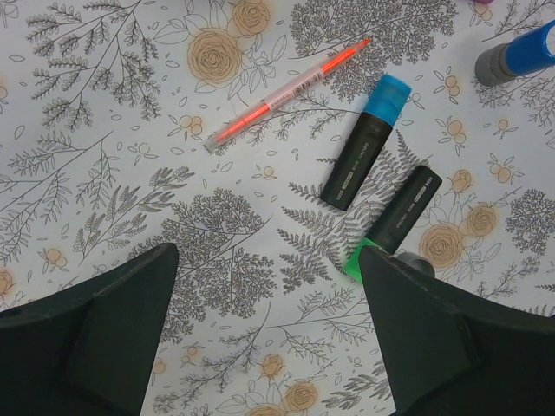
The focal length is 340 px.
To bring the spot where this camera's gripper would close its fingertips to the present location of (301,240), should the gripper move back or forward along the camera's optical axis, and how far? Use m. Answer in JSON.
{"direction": "forward", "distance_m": 0.124}

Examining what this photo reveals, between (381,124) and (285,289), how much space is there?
0.488ft

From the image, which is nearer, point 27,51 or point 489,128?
point 27,51

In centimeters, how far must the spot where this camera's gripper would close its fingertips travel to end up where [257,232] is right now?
12.0

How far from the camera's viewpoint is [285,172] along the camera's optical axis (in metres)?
0.266

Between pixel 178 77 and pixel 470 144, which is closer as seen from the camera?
pixel 178 77

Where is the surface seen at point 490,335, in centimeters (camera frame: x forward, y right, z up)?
(6.2, 4.1, -2.3)

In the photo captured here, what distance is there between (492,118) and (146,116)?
0.276 metres

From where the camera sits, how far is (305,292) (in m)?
0.280

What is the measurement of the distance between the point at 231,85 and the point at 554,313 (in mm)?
347

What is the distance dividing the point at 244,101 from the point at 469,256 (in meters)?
0.230

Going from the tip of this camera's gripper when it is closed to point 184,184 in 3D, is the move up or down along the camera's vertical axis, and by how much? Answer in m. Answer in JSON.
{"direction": "up", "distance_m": 0.038}

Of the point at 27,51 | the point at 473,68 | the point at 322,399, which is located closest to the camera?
the point at 27,51

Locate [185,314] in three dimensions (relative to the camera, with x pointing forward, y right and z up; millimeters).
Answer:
(272, -69, -83)

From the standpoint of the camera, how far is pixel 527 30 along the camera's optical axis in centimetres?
27.2

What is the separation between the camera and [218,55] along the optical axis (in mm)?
250

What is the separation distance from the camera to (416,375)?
93 millimetres

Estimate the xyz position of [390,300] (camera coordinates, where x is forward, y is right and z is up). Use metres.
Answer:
(0.113, 0.040, -0.030)

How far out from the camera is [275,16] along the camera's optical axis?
0.251 meters

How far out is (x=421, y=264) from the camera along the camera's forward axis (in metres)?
0.270

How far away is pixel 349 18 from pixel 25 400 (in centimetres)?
28.6

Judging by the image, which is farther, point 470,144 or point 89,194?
point 470,144

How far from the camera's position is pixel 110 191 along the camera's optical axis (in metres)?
0.254

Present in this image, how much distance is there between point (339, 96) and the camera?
10.35 inches

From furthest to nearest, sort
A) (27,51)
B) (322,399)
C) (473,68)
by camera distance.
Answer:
(322,399), (473,68), (27,51)

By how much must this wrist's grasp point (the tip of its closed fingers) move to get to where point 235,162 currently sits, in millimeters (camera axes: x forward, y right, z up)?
(112, -26, 55)

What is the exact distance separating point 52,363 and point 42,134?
23.3 centimetres
